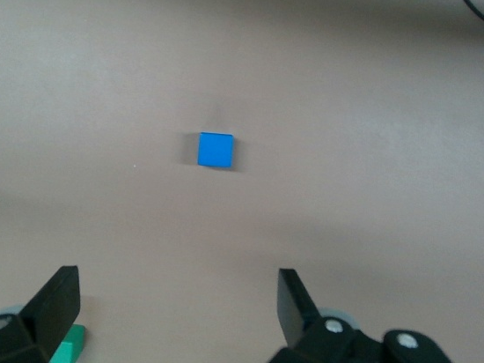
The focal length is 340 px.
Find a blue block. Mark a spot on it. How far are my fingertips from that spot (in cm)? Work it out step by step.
Where the fingertips would meet: pixel (182, 277), depth ≈ 16.4 cm
Blue block: pixel (215, 146), depth ≈ 51.6 cm
Forward = object depth − fingertip depth = 51.6 − 16.4 = 35.2 cm
Right of the fingertips ≈ 2.7 cm
Down from the fingertips ≈ -6.9 cm
Total distance = √(forward² + right² + down²) = √(35.2² + 2.7² + (-6.9)²) = 36.0 cm
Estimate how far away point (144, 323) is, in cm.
57.6
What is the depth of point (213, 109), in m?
0.56
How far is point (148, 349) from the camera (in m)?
0.58
